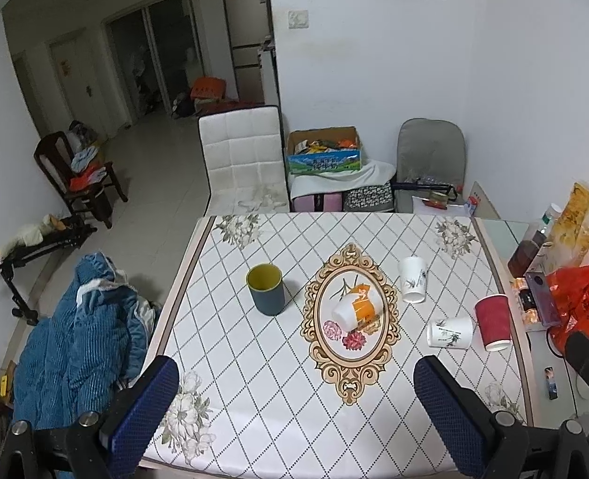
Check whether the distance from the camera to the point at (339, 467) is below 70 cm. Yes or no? Yes
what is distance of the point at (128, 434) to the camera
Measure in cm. Depth: 6.1 cm.
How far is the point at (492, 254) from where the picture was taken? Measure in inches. It's 27.1 in away.
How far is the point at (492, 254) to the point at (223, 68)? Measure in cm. Estimated: 399.6 cm.
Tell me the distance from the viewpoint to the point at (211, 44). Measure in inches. Looks like 124.6 in.
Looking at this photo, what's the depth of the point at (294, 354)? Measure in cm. Somewhere near 53.9 cm.
